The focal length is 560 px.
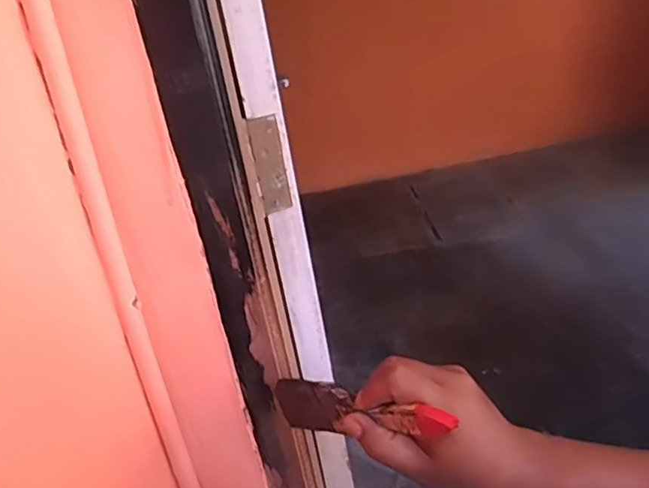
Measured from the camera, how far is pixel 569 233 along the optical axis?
6.962ft

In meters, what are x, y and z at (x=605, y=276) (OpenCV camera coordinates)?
(0.945, 0.110, 1.916)

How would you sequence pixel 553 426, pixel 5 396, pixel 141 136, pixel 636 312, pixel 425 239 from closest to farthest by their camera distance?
pixel 5 396 → pixel 141 136 → pixel 553 426 → pixel 636 312 → pixel 425 239

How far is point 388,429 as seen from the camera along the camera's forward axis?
1.247ft

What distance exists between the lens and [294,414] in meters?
0.460

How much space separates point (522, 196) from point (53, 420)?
94.96 inches

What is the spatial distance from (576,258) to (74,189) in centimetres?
184.9

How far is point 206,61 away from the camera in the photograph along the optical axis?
40.5 centimetres

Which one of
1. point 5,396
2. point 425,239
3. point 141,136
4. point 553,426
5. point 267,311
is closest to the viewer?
point 5,396

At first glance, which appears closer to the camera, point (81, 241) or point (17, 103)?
point (17, 103)

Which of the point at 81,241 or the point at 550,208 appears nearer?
the point at 81,241

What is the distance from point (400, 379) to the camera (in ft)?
1.186

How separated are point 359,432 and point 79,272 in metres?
0.237

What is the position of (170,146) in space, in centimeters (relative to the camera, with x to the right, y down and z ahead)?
(-11.7, -7.4, 42.3)

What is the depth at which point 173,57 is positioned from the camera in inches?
15.72

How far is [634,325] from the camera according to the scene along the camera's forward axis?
5.485 ft

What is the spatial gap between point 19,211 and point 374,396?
0.277m

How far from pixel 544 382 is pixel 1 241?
52.78 inches

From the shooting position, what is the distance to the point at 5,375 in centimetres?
37.3

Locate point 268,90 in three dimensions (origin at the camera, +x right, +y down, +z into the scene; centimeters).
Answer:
(-5.3, -14.5, 53.0)

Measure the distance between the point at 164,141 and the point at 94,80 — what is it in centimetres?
6.3

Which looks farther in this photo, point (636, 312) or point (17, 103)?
point (636, 312)

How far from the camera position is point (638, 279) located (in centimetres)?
186.8
